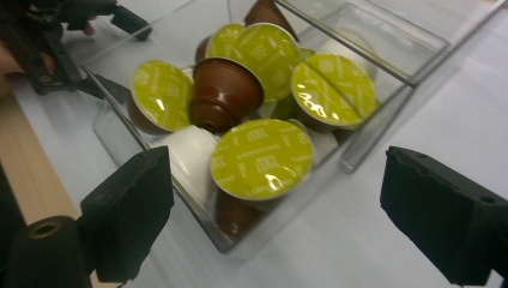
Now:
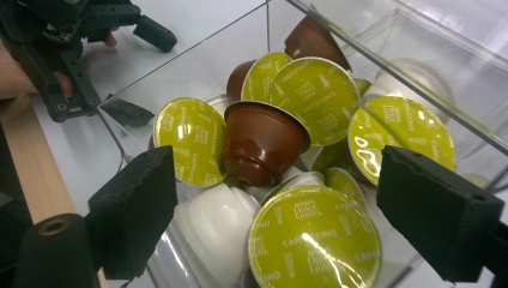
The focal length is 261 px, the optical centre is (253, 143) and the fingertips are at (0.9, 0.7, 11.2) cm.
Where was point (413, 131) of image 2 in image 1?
[343, 78]
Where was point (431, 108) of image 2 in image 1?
[359, 61]
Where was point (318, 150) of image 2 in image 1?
[272, 105]
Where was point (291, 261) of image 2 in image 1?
[244, 167]
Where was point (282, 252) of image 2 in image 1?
[237, 163]
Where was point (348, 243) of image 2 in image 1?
[287, 151]
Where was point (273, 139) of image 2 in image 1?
[231, 86]
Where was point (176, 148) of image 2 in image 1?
[151, 98]
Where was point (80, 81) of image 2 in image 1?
[62, 58]
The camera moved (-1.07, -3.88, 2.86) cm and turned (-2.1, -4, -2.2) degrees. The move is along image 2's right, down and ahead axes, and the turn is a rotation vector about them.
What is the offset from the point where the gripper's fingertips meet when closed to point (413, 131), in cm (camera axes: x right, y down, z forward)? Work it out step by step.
In image 1: (343, 78)
Lens distortion: small
Without the rotation = (343, 78) rotated by (2.1, 4, 2.2) degrees = (368, 70)
Disparity in y = 70 - 131 = -61 px
Pixels from centre = 70 - 143 = -73 px
Depth = (focal length * move down - pixels from centre * move ahead) / disparity = (261 * (-3.88) - (-73) * 2.86) / (-61) = (-1012.68 - (-208.78)) / (-61) = -803.9 / (-61) = 13.2 cm
Right of the camera = (x - centre x) * depth / focal length = (413 - 253) * 13.2 / 261 = 8.1 cm
Down from the camera = (y - centre y) * depth / focal length = (131 - 143) * 13.2 / 261 = -0.6 cm
From the fingertips = (right, down, depth) - fingertips = (8.1, -0.6, 13.2) - (0.9, 0.7, 11.2) = (7.2, -1.3, 2.0) cm
Between the fingers? no
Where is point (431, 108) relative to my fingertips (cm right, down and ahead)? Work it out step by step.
In image 1: (359, 61)
Lens distortion: small
Without the rotation = (359, 61) rotated by (2.1, 4, 2.2) degrees = (386, 52)
Disparity in y = 52 - 108 = -56 px
Pixels from centre = 52 - 143 = -91 px
Depth = (focal length * move down - pixels from centre * move ahead) / disparity = (261 * (-3.88) - (-91) * 2.86) / (-56) = (-1012.68 - (-260.26)) / (-56) = -752.42 / (-56) = 13.4 cm
Right of the camera = (x - centre x) * depth / focal length = (431 - 253) * 13.4 / 261 = 9.1 cm
Down from the camera = (y - centre y) * depth / focal length = (108 - 143) * 13.4 / 261 = -1.8 cm
From the fingertips = (right, down, depth) - fingertips = (9.1, -1.8, 13.4) - (0.9, 0.7, 11.2) = (8.2, -2.5, 2.2) cm
Between the fingers? no
